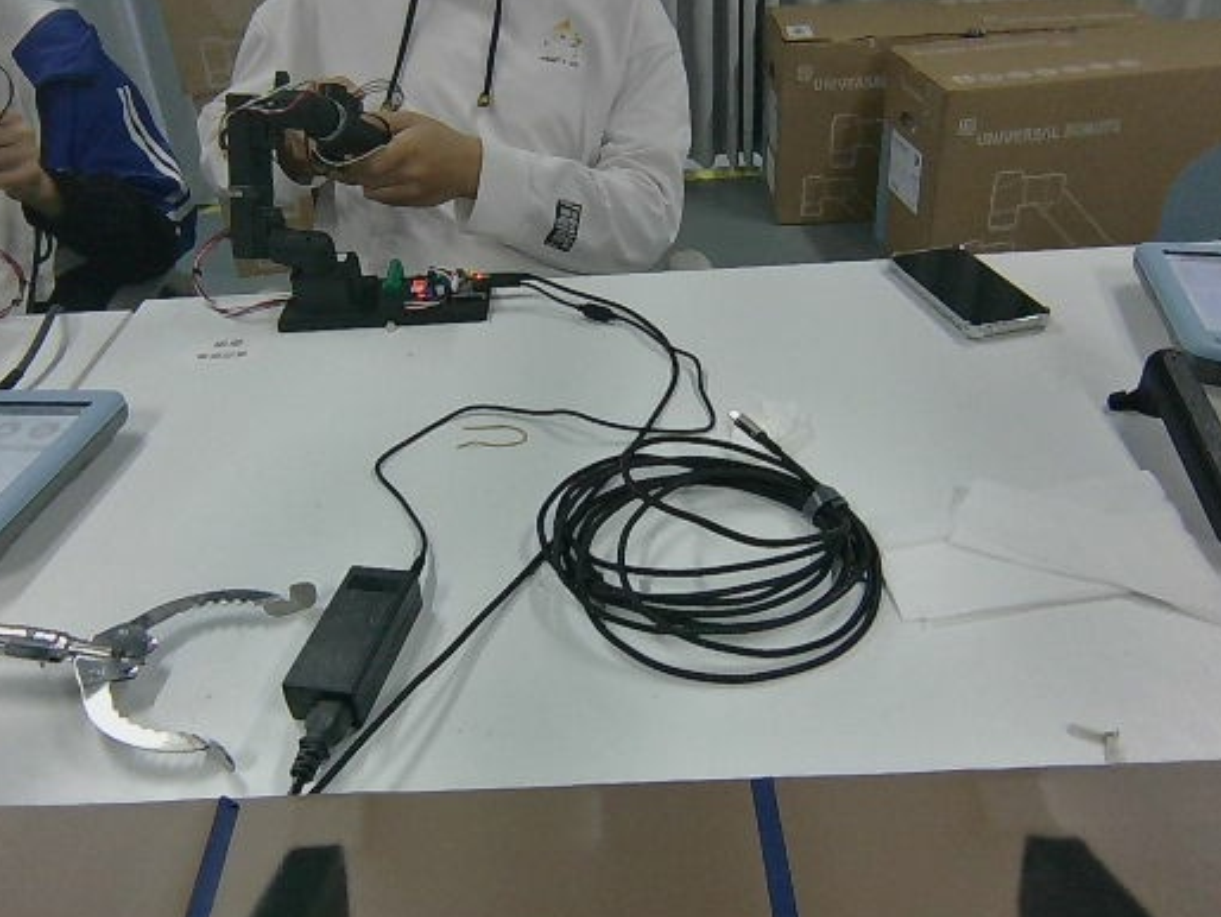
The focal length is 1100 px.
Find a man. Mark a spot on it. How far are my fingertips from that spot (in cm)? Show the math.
Where the fingertips would meet: at (677, 868), depth: about 16.0 cm
Man: at (521, 60), depth: about 129.2 cm
Forward = object depth - fingertip depth = 129.2 - 16.0 = 113.2 cm
Right of the fingertips: about -10.0 cm
Down from the fingertips: about -53.7 cm
Straight-line distance = sqrt(forward^2 + right^2 + down^2) = sqrt(113.2^2 + (-10.0)^2 + (-53.7)^2) = 125.7 cm
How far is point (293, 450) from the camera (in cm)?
87.5
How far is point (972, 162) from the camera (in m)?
2.431
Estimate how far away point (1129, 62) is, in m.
2.439
